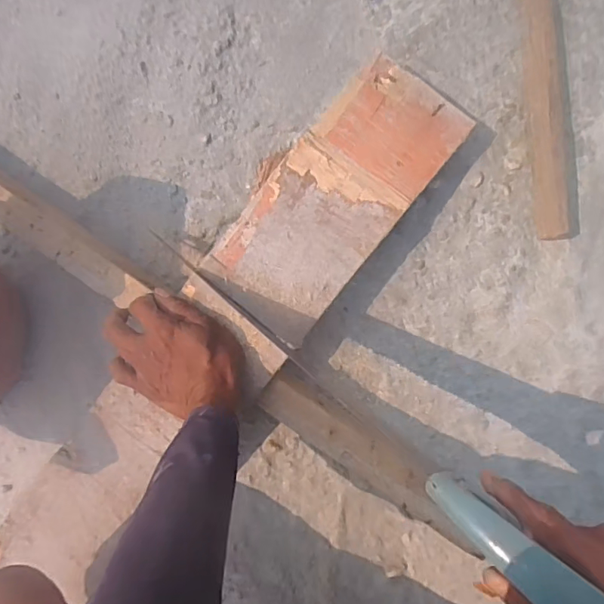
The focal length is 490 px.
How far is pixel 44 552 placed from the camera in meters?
0.535

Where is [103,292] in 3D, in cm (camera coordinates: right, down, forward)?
(-21.8, -1.0, 54.2)

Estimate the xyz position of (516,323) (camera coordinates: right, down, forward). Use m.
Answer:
(0.242, 0.024, 0.553)

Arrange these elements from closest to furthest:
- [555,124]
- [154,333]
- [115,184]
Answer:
[154,333] → [555,124] → [115,184]

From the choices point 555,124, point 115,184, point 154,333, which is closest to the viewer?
point 154,333

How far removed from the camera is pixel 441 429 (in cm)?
56.4

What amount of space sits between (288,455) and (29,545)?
29.6 cm

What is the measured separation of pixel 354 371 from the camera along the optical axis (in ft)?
1.858

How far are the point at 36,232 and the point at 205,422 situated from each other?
0.314 meters

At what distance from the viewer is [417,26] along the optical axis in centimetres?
54.7

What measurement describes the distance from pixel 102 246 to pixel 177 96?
0.652 feet

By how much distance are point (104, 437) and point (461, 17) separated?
1.968 ft

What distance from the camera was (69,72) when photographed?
607 millimetres

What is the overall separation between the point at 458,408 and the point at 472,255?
174 mm

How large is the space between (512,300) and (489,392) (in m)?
0.108

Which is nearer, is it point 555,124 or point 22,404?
point 555,124

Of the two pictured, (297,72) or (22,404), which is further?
(22,404)

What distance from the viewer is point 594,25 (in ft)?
1.732

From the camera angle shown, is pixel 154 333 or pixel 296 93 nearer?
pixel 154 333

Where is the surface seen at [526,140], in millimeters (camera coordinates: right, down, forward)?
(244, -175, 534)

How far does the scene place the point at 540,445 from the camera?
1.808 ft

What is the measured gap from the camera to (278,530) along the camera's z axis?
590 mm

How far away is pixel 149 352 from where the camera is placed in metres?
0.479
